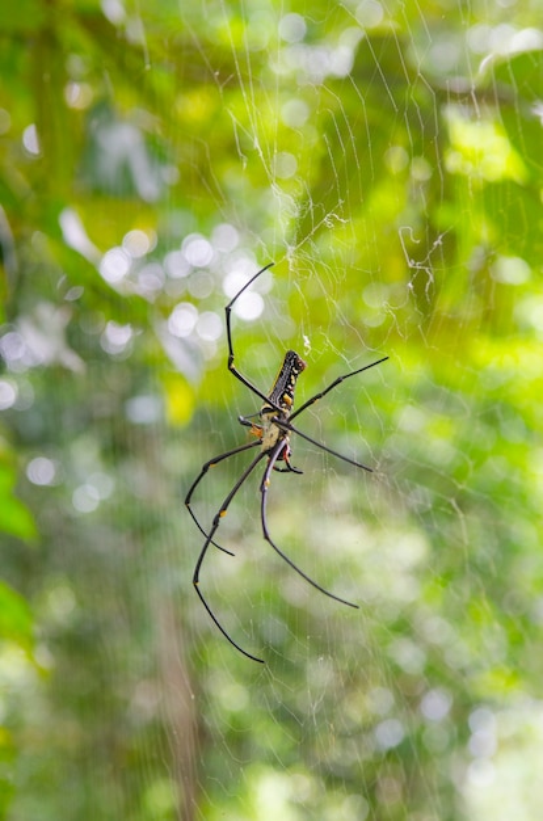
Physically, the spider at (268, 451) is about fifteen centimetres in length.
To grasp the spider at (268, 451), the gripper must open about six centimetres.
